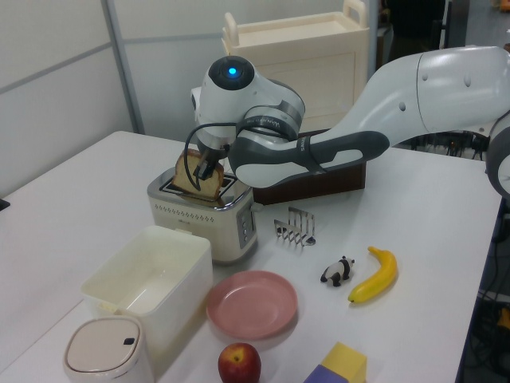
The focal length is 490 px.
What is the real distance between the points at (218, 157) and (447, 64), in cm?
46.2
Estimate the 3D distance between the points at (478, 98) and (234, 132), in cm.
40.4
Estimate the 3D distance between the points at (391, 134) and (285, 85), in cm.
22.4
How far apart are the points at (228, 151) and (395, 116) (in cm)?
37.2
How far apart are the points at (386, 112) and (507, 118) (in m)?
0.15
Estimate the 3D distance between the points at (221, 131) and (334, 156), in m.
0.23
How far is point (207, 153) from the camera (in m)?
0.93
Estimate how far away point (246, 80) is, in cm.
74.7
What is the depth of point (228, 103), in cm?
76.1
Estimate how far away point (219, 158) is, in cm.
94.4
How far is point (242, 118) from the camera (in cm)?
82.1
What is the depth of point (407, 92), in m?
0.64
